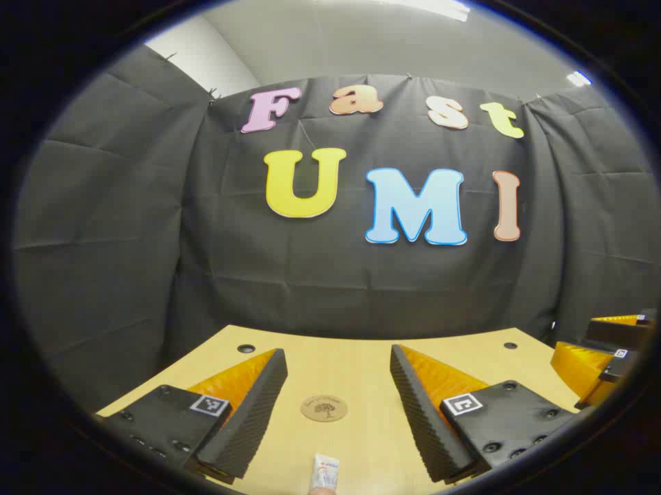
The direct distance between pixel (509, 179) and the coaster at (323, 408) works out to 1.192 meters.
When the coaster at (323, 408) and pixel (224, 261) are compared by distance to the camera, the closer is the coaster at (323, 408).
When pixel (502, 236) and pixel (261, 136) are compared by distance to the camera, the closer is pixel (502, 236).
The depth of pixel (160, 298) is 0.825 meters.
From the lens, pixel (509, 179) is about 0.723 meters away.
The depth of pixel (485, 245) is 0.781 meters.
